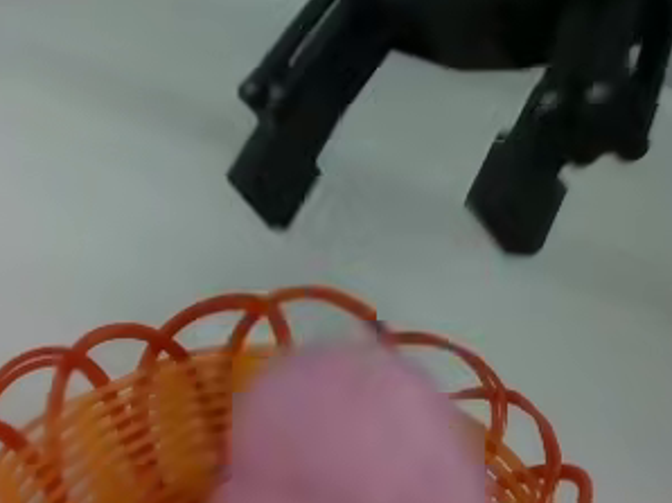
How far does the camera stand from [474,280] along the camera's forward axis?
51.6cm

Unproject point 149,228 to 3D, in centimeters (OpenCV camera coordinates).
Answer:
(-6.8, -0.8, 50.2)

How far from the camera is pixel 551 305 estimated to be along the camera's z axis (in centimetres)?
51.0

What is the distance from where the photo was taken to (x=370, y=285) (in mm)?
497

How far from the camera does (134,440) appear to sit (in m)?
0.310

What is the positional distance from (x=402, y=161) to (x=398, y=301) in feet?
0.487

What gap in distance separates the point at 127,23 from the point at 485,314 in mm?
339

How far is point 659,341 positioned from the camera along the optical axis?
49.9 centimetres

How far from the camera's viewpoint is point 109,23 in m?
0.739

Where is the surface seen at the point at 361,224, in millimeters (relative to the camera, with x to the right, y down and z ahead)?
(10, -11, 545)

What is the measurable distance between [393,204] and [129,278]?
5.79 inches

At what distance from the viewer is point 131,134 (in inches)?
23.16

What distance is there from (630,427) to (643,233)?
0.176m

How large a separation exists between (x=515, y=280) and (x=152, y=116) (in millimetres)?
189

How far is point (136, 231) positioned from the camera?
500mm

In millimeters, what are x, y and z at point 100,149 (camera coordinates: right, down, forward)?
(-98, -42, 565)

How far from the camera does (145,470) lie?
30.8 cm
